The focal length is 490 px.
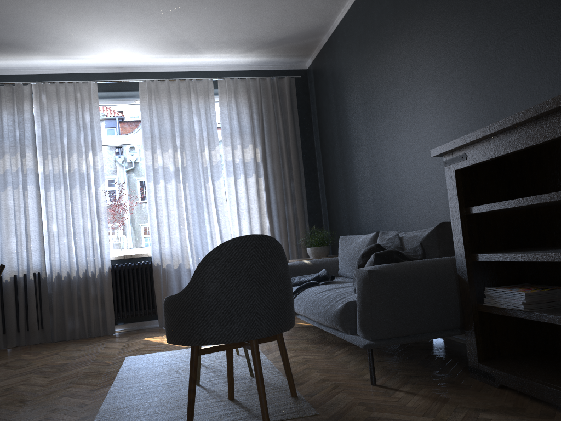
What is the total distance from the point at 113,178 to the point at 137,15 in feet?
6.53

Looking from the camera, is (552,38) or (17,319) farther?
(17,319)

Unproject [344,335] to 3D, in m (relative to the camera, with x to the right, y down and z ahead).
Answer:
(0.36, 0.66, 2.72)

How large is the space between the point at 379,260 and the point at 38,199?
158 inches

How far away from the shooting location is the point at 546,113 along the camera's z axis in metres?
1.78

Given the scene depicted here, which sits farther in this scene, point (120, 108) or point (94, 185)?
point (120, 108)

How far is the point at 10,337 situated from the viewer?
4991 mm

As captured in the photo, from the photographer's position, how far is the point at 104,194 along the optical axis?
210 inches

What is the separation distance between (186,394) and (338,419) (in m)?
0.95

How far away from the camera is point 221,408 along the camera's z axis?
7.67ft

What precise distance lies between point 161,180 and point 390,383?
12.3 ft

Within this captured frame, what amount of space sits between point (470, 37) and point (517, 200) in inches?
51.6

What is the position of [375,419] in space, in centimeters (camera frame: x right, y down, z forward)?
(39, 83, 200)

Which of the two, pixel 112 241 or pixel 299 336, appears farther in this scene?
pixel 112 241

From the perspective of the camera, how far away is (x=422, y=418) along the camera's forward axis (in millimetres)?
1955

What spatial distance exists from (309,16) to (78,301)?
3.79 m

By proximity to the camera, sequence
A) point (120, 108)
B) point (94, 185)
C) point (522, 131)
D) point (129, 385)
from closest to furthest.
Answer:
point (522, 131) < point (129, 385) < point (94, 185) < point (120, 108)

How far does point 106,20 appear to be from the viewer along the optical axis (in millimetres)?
4509

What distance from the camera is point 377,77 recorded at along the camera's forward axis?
416cm

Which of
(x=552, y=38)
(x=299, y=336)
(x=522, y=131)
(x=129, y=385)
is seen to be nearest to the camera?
(x=522, y=131)

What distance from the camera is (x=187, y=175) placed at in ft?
18.0

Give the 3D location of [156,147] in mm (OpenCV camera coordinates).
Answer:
(-1391, -794, 5469)

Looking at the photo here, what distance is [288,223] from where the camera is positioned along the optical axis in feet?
18.7
